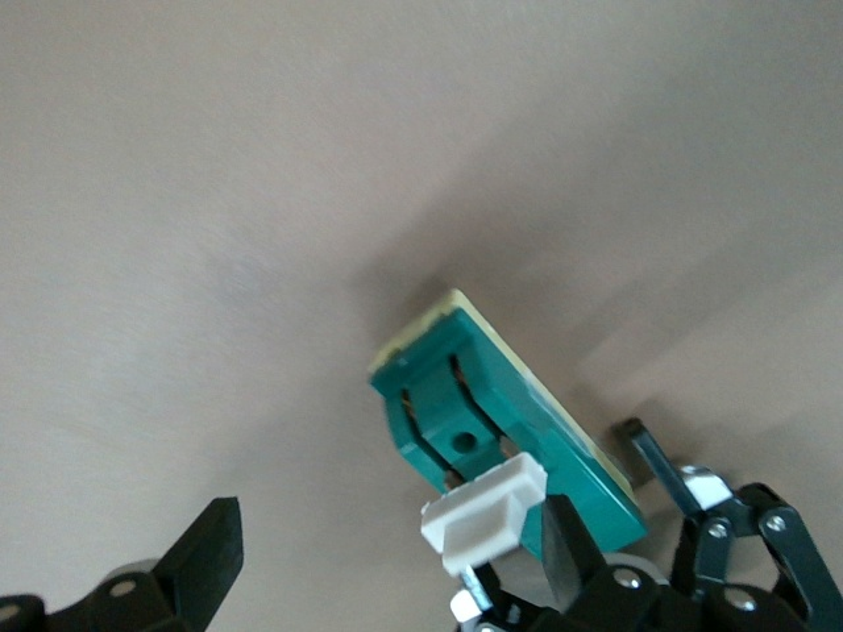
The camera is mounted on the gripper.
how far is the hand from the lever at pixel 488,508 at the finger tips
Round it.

approx 3 centimetres

